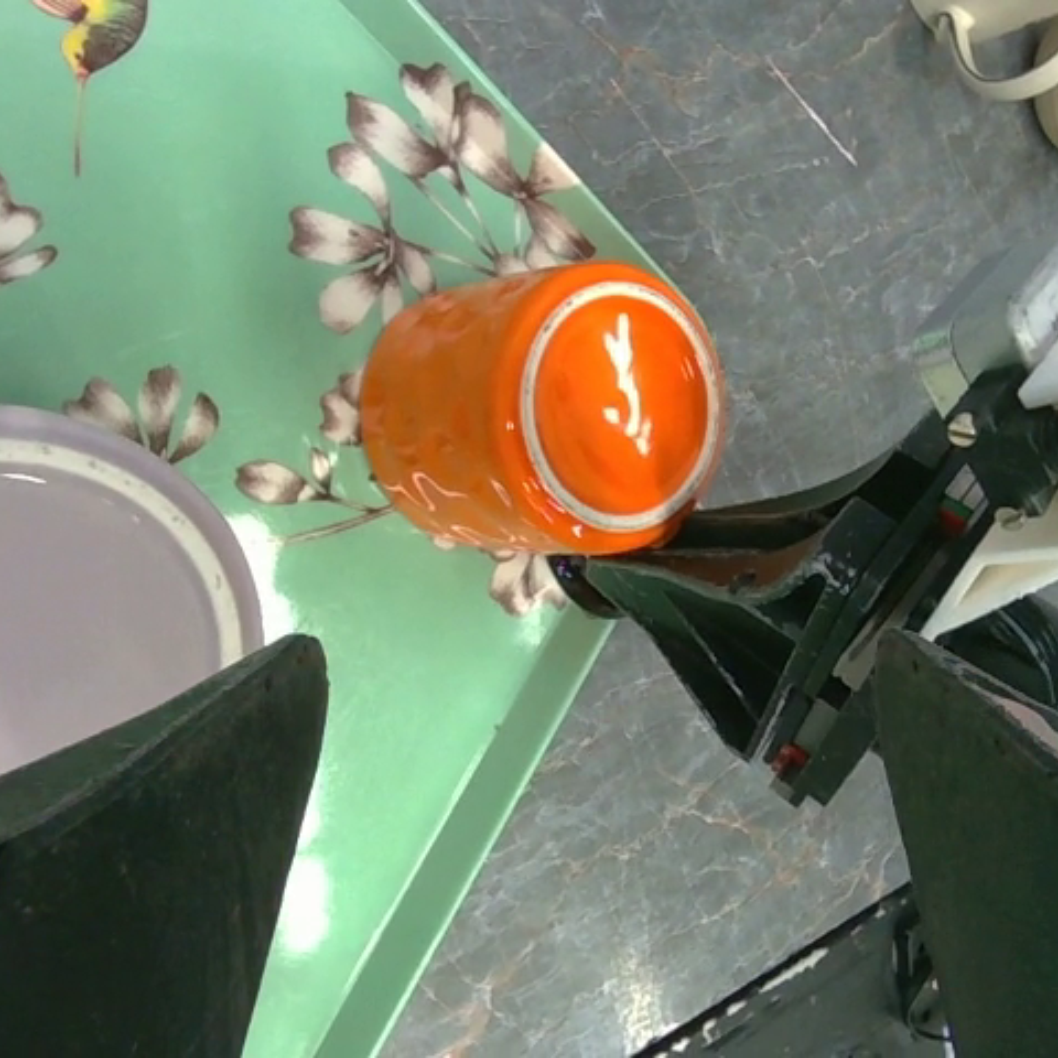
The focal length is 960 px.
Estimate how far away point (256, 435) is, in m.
0.290
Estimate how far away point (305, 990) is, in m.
0.309
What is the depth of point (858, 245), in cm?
45.4
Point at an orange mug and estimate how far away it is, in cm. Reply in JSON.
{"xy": [543, 373], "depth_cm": 24.8}
